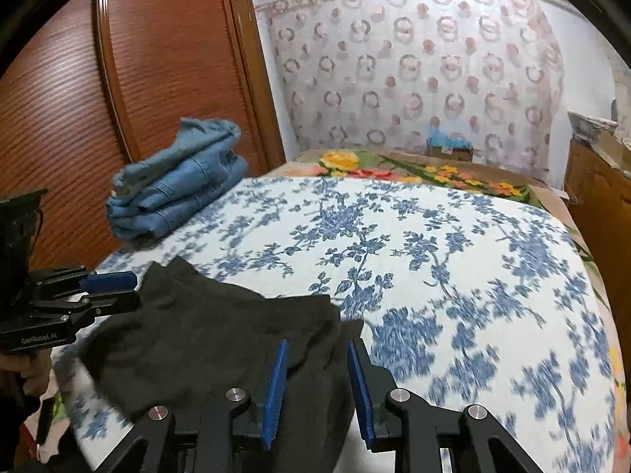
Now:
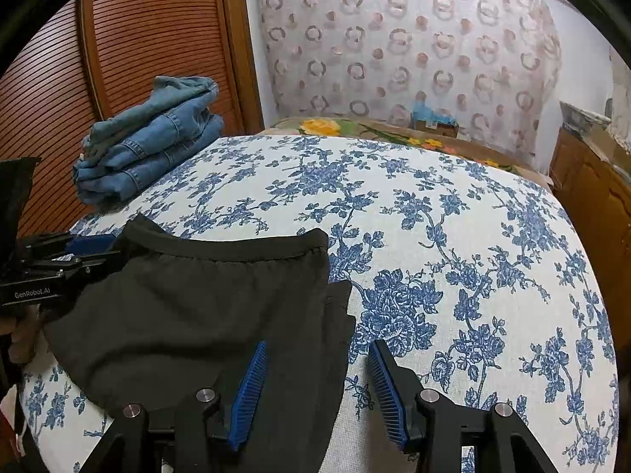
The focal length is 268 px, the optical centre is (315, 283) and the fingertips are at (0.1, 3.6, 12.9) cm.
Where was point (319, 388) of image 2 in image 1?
[333, 417]
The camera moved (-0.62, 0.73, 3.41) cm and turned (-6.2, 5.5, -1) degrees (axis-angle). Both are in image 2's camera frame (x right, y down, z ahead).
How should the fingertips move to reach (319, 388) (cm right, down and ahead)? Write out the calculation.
In image 1: (333, 417)
Lens distortion: too large to triangulate
Estimated depth ≈ 12.3 cm
Right of the camera ≈ 0.2 cm
Down from the camera ≈ 5.1 cm
Offset = (right, down, depth) - fingertips = (0.2, 5.1, 12.3) - (0.1, 3.6, 12.9) = (0.1, 1.5, -0.6) cm
Would closing now pinch that exact spot? maybe
